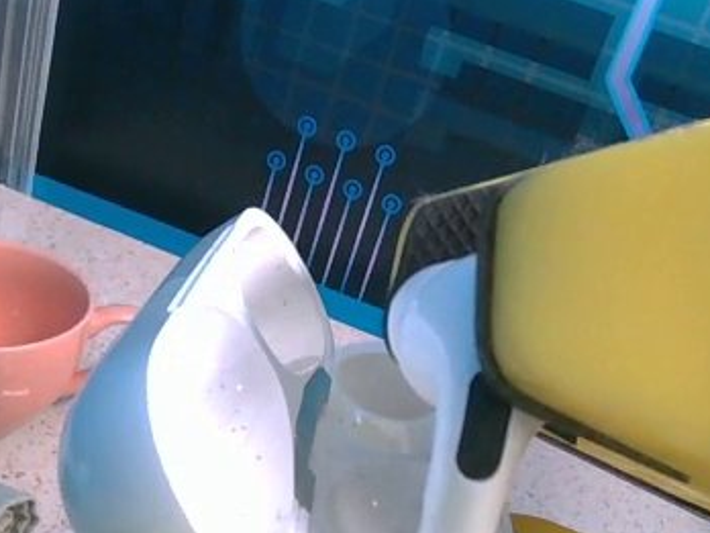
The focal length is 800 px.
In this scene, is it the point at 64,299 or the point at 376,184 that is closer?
the point at 64,299

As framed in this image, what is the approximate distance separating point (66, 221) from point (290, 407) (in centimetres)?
64.3

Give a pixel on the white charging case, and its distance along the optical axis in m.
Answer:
[219,458], 0.074 m

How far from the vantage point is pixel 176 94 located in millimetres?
714

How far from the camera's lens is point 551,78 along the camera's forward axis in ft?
2.05

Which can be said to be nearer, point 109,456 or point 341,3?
point 109,456

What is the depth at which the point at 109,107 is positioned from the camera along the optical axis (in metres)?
0.73

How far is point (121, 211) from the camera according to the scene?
759 millimetres

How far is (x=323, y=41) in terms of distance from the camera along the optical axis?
664mm

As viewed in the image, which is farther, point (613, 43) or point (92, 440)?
point (613, 43)

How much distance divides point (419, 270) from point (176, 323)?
0.02 m

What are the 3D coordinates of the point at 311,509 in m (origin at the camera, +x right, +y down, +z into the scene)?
(-0.005, 0.025, 0.083)

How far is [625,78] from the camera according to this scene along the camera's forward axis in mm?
610

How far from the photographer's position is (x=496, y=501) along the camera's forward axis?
62 millimetres

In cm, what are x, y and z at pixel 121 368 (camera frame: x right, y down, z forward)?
(-2.1, 0.9, 7.2)

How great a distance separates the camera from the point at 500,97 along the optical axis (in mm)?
640

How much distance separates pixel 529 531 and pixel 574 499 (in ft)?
1.57
